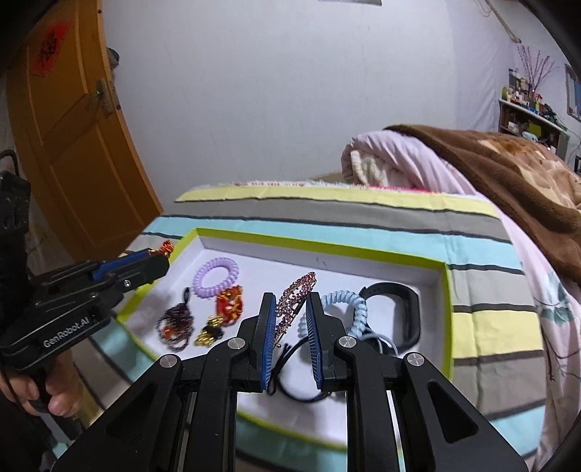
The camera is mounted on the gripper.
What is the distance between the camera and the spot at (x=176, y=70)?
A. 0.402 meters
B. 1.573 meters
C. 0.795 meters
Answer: C
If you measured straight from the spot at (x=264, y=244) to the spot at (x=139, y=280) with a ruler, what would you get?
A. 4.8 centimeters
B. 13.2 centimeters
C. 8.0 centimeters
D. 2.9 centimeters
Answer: B
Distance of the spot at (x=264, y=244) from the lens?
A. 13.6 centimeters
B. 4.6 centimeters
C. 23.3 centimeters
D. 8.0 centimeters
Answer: C
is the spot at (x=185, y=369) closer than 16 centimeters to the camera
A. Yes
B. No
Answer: A
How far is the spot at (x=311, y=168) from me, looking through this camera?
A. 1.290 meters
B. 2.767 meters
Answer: A
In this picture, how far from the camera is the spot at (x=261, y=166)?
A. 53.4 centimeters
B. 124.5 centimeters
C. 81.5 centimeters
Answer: B
